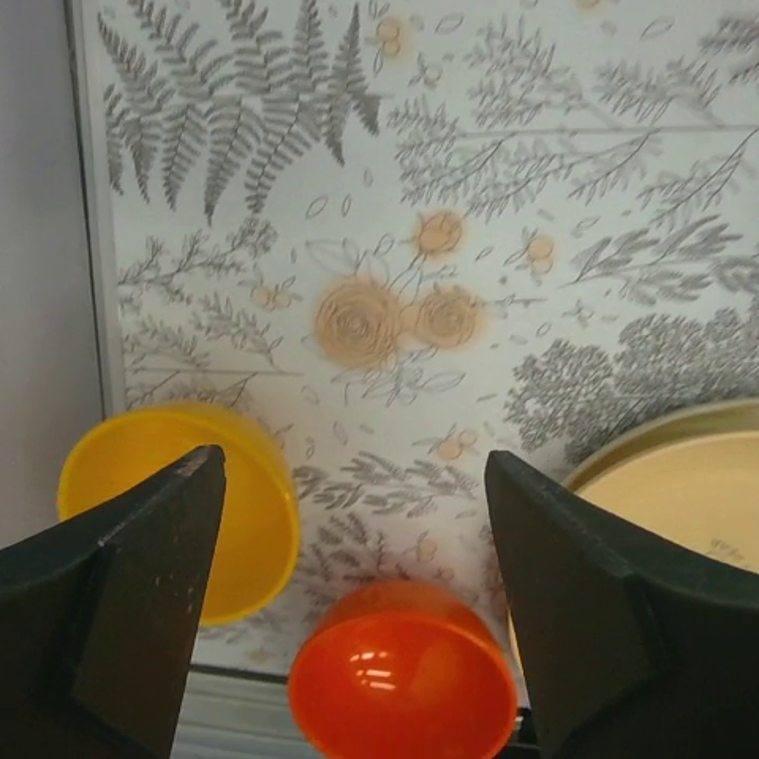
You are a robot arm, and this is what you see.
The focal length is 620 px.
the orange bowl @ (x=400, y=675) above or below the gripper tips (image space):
below
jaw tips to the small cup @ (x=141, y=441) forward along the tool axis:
8.8 centimeters
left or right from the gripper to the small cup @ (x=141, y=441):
left
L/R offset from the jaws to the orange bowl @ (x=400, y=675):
right: 2.4 centimeters
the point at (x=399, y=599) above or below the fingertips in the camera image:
below
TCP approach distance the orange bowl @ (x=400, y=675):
1.2 centimeters
